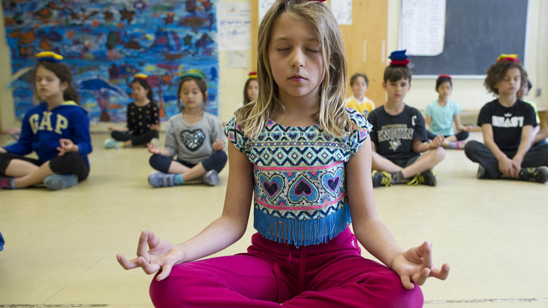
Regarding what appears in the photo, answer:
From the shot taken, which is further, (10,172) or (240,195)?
(10,172)

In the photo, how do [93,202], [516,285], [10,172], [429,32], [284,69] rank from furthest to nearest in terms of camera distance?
[429,32] > [10,172] > [93,202] > [516,285] > [284,69]

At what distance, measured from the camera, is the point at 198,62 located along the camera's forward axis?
5531mm

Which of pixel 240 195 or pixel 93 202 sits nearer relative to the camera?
pixel 240 195

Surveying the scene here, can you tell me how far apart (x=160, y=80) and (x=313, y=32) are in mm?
5019

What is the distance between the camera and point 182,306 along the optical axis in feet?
2.40

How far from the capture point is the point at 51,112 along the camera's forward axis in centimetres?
253

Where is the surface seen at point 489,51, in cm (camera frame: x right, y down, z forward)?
(265, -127, 515)

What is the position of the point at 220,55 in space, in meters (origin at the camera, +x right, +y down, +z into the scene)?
(-0.71, -1.29, 5.50)

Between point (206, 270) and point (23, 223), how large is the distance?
1.35m

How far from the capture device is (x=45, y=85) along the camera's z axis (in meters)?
2.44

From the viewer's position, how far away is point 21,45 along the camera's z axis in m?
5.55

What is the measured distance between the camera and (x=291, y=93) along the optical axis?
0.90m

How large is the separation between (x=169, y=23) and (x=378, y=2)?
2657 mm

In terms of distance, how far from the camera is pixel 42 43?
218 inches

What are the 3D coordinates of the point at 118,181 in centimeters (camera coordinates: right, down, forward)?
(-99, 17, 267)

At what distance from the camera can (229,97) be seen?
557 cm

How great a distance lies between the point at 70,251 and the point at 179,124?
134cm

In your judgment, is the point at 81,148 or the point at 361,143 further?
the point at 81,148

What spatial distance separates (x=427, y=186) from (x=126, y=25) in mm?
4589

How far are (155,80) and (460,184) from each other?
427 cm

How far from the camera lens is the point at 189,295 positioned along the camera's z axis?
736 mm

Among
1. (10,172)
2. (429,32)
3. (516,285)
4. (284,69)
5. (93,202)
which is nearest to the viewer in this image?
(284,69)
